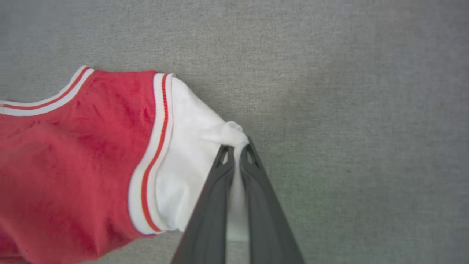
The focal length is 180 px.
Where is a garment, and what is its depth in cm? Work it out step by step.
Position in the image: (110, 146)
Edges: (123, 72), (123, 245)
Size in pixels = 245 - 72 = 173 px
Real size ≈ 14.2 cm
Distance from the camera = focal length × real size / size in pixels = 180 × 14.2 / 173 = 14.8 cm
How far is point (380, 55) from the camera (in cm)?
12.8
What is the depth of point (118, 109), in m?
0.15
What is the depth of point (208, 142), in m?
0.12
